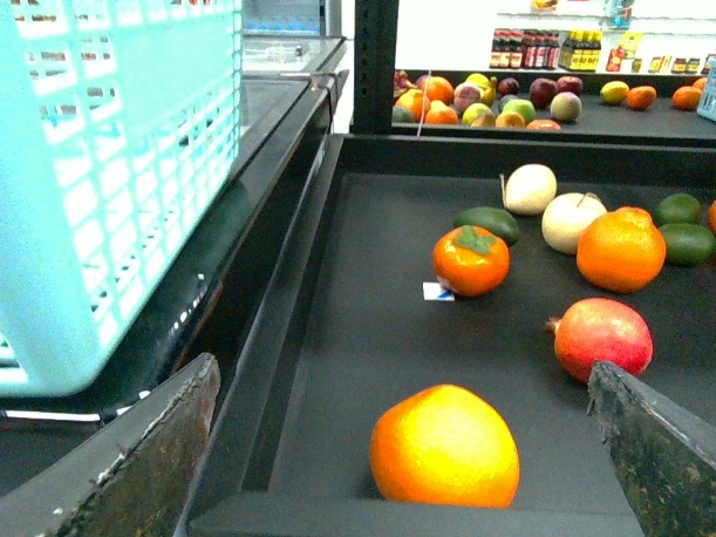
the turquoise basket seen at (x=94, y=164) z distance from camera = 18 cm.
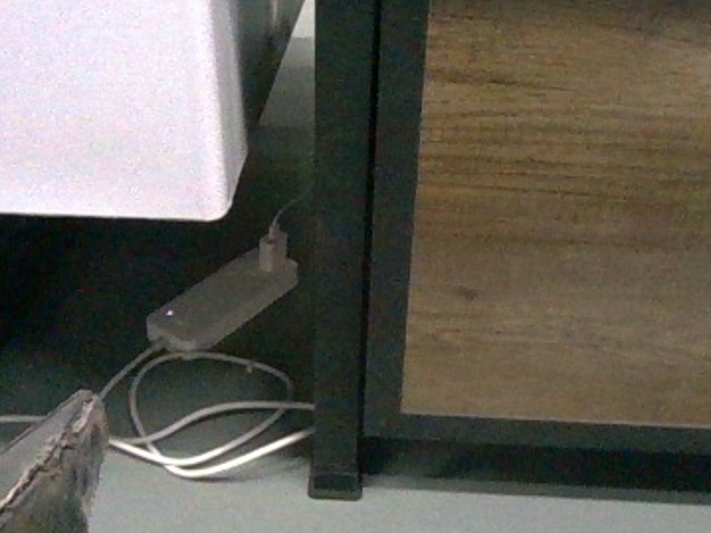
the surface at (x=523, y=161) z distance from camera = 54 cm.
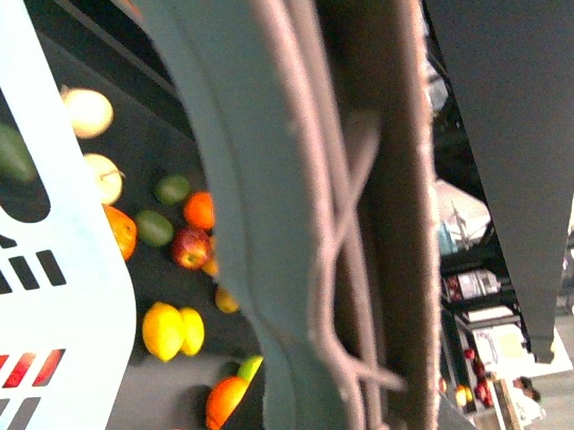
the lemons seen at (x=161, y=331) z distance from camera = 64 cm.
